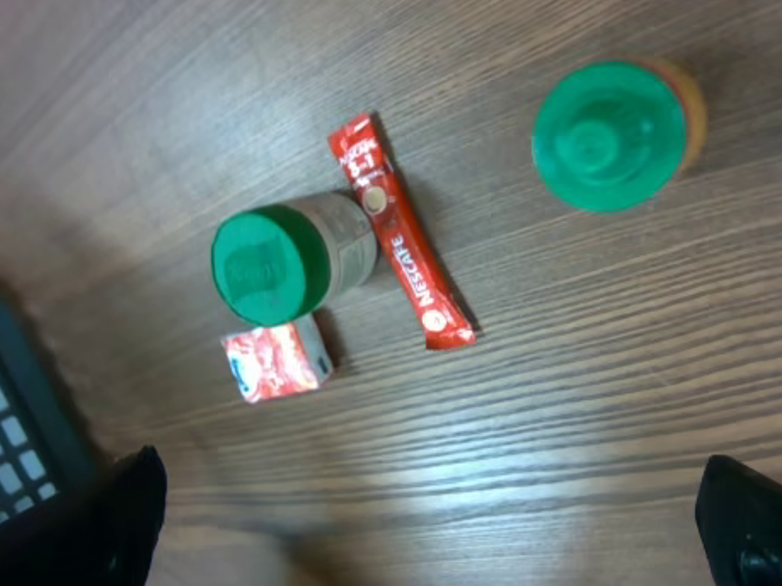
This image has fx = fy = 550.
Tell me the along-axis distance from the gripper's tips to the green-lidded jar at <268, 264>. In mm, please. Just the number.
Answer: 199
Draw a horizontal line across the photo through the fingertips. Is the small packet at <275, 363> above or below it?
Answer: Above.
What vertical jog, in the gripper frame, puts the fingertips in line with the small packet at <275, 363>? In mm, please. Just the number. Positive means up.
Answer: -145
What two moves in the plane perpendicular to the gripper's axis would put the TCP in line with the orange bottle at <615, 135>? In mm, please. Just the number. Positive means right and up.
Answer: [47, 46]
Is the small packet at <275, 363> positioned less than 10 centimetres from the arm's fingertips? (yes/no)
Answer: No.
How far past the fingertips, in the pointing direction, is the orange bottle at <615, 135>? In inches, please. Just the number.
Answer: 2.8
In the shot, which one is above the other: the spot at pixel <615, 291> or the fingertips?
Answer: The spot at pixel <615, 291>.
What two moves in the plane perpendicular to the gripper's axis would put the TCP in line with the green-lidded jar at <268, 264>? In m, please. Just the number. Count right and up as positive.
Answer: [-0.088, -0.045]
